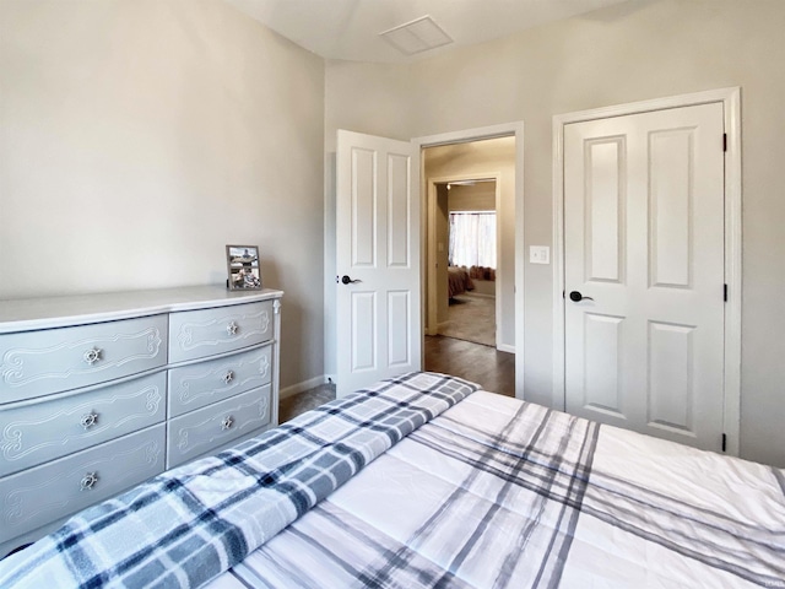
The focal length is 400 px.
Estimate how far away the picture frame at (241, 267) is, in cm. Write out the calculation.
Opposite edges: (243, 245), (243, 290)
Actual span ~ 27.2 cm
Span in the image = 290 - 245 = 45 px
Distance = focal length * actual span / span in the image = 400 * 27.2 / 45 = 241.8 cm
